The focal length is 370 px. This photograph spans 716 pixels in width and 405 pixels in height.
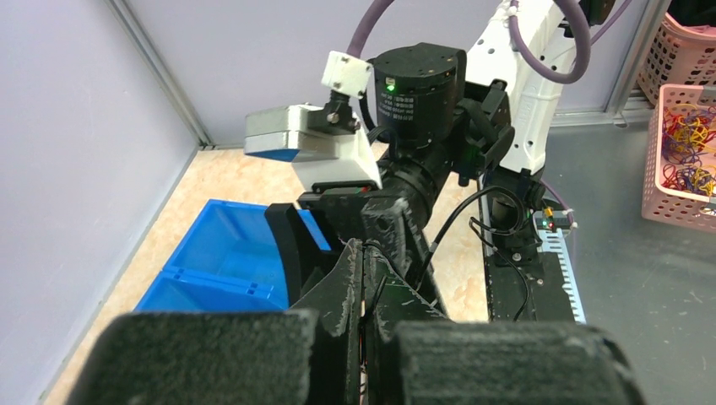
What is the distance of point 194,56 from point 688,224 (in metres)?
1.02

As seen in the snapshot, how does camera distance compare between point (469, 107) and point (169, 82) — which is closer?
point (469, 107)

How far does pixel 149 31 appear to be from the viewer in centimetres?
80.6

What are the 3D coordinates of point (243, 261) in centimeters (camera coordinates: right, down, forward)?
(-23.2, 11.3, 70.2)

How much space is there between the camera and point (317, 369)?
41mm

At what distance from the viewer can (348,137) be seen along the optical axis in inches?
8.13

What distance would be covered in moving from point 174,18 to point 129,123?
247 mm

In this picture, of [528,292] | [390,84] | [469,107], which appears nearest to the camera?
[390,84]

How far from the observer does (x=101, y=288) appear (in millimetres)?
718

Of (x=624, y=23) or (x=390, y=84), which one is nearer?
(x=390, y=84)

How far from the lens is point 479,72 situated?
0.33 meters

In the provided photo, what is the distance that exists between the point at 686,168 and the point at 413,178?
0.60 metres

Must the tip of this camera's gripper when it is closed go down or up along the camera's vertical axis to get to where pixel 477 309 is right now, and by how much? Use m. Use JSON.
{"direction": "down", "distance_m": 0.148}

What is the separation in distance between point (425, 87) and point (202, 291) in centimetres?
49.6

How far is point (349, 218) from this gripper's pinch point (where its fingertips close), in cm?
7.3

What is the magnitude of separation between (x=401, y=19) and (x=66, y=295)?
0.82 meters

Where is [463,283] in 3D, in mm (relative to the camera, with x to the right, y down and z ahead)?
(164, 133, 601)

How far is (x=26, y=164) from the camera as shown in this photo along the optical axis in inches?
23.58

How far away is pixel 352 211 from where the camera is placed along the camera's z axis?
216mm

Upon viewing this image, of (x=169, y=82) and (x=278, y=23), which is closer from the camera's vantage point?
(x=278, y=23)

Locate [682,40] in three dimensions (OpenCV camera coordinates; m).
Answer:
(0.587, -0.298, 0.665)

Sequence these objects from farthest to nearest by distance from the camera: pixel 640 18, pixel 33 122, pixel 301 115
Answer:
pixel 640 18
pixel 33 122
pixel 301 115

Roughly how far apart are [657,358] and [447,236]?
335 mm

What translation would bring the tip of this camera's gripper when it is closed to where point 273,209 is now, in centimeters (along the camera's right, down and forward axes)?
(-5.8, -1.5, 8.5)

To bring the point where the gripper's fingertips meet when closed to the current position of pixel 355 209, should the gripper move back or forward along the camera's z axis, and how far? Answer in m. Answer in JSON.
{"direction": "forward", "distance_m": 0.065}

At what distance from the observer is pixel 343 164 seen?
213 millimetres

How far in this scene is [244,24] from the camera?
0.77 meters
